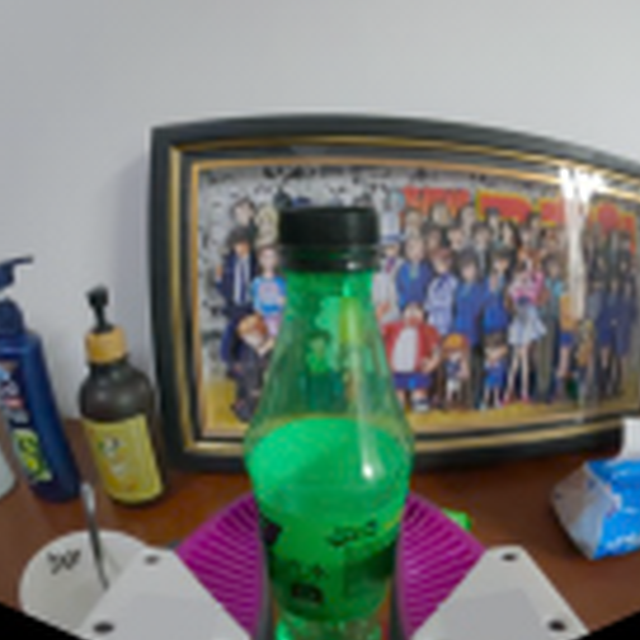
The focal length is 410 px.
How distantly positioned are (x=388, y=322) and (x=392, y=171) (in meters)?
0.15

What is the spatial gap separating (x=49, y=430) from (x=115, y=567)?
6.98 inches

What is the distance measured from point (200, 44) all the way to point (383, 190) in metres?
0.27

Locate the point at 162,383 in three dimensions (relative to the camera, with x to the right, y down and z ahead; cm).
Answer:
(-15.4, 6.1, 37.9)

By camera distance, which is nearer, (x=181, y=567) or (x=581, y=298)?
(x=181, y=567)

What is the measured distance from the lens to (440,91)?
15.71 inches

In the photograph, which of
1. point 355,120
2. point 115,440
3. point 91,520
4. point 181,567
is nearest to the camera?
point 181,567

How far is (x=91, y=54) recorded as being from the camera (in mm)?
364

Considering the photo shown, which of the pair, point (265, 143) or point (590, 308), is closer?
point (265, 143)

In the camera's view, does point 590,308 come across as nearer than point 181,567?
No

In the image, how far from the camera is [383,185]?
38.3 centimetres

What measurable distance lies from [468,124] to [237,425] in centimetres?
37.6

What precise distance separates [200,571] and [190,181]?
1.159 ft

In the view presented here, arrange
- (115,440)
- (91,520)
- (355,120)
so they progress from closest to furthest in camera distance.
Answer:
(91,520)
(115,440)
(355,120)

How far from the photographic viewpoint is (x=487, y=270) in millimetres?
387

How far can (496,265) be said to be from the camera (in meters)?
0.39

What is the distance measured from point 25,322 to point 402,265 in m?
0.48

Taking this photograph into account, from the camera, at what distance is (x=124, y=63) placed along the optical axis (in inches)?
14.69

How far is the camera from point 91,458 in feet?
1.35

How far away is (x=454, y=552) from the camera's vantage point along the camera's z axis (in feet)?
0.31

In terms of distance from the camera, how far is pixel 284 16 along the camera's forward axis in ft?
1.21

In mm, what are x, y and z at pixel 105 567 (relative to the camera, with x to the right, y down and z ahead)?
(-134, 151, 193)

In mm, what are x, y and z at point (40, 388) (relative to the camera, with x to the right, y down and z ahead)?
(-252, 59, 302)
